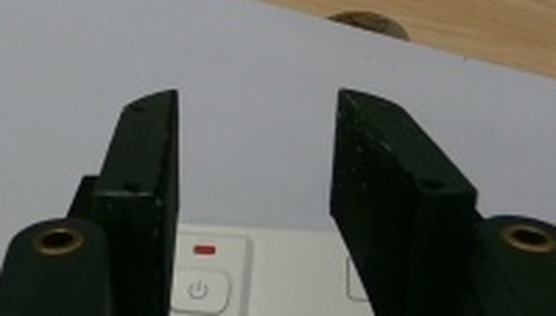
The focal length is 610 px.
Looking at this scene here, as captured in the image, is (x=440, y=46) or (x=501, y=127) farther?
(x=440, y=46)

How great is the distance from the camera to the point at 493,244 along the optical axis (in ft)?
0.238

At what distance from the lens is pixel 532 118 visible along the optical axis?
25.7 centimetres

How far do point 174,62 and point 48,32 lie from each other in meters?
0.073

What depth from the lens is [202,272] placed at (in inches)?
7.30

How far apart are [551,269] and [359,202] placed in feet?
0.110

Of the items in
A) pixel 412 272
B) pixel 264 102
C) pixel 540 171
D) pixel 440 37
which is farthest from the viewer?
pixel 440 37

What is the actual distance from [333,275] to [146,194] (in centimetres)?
12.2

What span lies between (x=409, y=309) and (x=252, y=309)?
0.102m

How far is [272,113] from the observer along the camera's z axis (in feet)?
0.854

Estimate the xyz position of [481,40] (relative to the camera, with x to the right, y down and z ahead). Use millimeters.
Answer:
(103, -61, 319)

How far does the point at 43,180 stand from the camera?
0.240 meters

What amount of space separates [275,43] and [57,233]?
231 millimetres

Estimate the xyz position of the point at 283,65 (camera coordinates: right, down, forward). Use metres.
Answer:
(0.002, -0.043, 0.279)

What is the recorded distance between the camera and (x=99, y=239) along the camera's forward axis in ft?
0.221

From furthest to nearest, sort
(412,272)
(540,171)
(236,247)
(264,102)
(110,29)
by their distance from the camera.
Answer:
(110,29)
(264,102)
(540,171)
(236,247)
(412,272)

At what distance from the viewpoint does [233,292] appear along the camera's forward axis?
0.183 m

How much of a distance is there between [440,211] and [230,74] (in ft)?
0.685

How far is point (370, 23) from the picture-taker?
12.97 inches

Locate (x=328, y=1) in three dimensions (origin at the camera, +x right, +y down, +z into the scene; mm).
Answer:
(28, -89, 343)

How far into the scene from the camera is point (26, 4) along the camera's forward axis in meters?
0.314

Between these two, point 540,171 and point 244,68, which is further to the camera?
point 244,68
